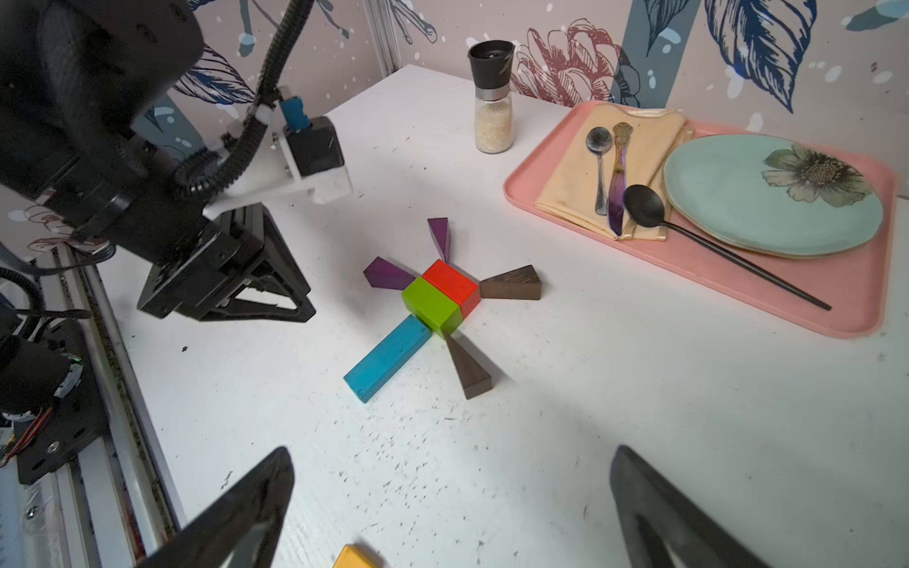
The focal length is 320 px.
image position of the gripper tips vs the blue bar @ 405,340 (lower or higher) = lower
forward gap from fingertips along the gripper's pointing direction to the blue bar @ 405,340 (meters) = 0.204
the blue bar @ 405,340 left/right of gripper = left
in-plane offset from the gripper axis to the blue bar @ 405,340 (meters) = left by 0.050, down by 0.108
